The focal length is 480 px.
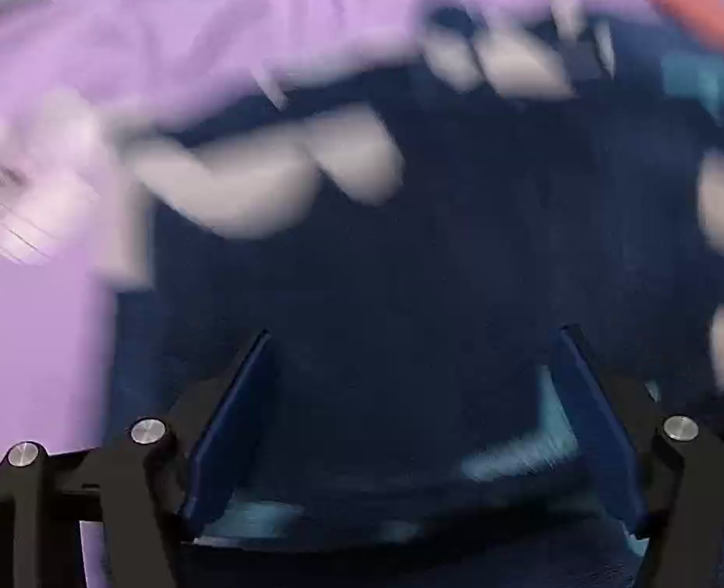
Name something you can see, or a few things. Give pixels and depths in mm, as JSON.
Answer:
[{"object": "navy fleece garment", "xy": [440, 235], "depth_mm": 144}, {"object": "coral-red cloth", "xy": [721, 17], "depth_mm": 284}]

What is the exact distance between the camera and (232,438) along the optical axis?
0.292ft

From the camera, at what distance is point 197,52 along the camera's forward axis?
38.4 centimetres

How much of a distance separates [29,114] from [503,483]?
417 millimetres

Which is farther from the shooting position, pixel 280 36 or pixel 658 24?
pixel 280 36

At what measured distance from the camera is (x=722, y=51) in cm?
19.7

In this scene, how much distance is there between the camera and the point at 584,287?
129 millimetres

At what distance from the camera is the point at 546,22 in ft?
0.873

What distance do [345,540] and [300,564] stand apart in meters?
0.014

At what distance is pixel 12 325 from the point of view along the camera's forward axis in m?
0.177

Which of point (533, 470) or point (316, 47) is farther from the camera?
point (316, 47)

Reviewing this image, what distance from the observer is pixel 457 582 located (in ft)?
0.346

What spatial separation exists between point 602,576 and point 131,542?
4.42 inches

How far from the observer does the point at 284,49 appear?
1.357ft

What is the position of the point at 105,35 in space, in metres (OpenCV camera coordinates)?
(-0.256, -0.231, 0.365)

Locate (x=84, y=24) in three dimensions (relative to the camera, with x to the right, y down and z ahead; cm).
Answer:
(-28.8, -24.8, 36.4)

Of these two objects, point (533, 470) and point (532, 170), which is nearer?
point (533, 470)

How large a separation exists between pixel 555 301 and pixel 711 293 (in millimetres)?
53
